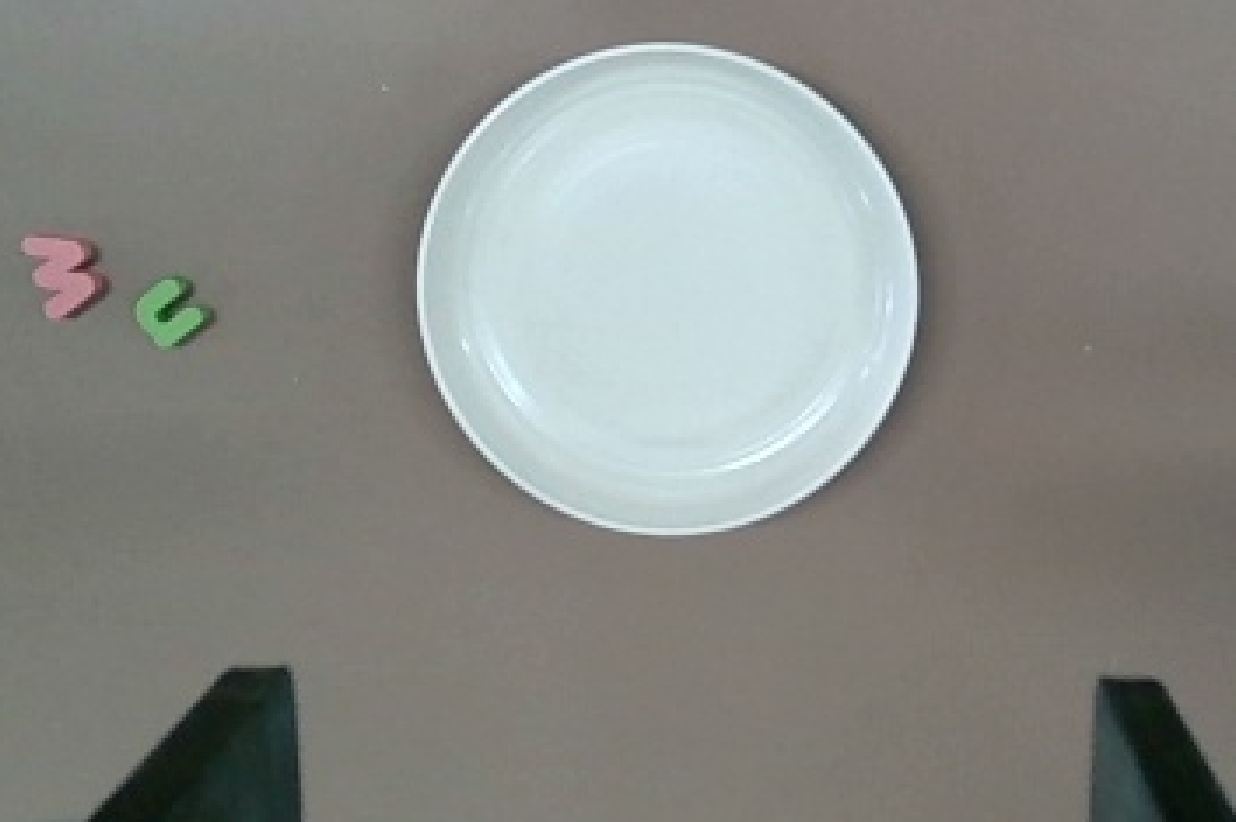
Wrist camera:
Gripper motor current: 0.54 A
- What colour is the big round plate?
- The plate is a pale off-white.
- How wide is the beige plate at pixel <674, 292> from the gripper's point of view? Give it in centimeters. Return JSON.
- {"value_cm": 20.1}
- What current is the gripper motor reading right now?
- The gripper motor current reads 0.54 A.
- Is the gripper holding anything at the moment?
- No, the gripper's jaws are open and there is nothing between them.
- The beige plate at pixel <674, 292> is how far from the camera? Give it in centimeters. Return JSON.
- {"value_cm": 55.4}
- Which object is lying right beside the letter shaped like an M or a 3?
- A small U-shaped letter is lying right next to it.
